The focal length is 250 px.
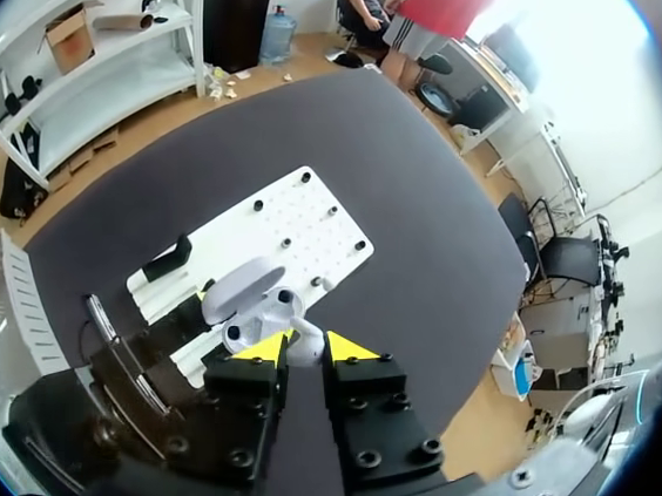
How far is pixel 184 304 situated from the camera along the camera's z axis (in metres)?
0.12

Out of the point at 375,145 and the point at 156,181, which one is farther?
the point at 375,145

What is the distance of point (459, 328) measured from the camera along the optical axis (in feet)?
1.23

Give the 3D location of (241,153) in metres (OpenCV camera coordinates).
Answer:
(-0.129, -0.140, 0.327)

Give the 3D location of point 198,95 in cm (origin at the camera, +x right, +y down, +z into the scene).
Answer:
(-76.8, -91.6, 111.8)

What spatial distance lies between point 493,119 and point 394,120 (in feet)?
5.59

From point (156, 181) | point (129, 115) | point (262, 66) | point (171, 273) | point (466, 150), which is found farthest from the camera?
point (466, 150)

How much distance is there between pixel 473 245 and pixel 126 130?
166.0cm

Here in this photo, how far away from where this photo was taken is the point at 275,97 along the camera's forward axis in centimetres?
37.8

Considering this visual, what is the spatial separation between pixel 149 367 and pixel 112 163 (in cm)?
140.4

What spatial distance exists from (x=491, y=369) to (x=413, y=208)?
1565 millimetres

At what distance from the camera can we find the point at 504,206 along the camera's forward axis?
3.735 feet

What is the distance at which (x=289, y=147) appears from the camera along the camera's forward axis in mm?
357

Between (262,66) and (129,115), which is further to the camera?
(262,66)

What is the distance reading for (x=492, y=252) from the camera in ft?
1.51

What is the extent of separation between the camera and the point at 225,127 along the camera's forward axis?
331mm

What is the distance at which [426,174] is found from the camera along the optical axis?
444mm

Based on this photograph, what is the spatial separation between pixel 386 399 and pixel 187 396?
0.27 metres

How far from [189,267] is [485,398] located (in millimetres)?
1827

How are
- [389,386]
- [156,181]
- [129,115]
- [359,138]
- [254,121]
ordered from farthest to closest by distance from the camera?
[129,115] → [359,138] → [254,121] → [156,181] → [389,386]

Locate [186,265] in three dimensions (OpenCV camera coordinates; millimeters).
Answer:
(-170, 21, 257)

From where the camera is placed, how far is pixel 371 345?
31.5cm

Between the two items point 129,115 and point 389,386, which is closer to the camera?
point 389,386
